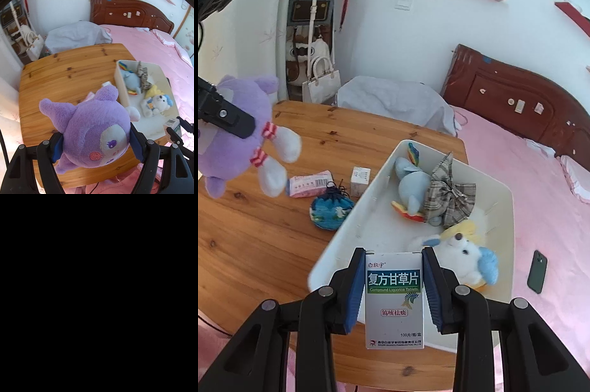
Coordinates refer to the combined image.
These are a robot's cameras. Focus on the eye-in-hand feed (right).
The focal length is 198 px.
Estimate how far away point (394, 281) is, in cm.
10.3
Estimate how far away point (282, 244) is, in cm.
27.6
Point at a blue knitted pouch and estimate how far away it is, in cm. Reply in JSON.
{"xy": [331, 212], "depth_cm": 29.4}
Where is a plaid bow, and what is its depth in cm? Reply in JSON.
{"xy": [449, 193], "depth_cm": 34.3}
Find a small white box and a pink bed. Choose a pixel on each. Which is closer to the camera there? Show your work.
Small white box: at (360, 181), depth ≈ 33.9 cm
Pink bed: at (535, 200), depth ≈ 70.0 cm
Comparison: 33.9 < 70.0
Closer to the camera: small white box
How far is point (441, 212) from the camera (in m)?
0.318
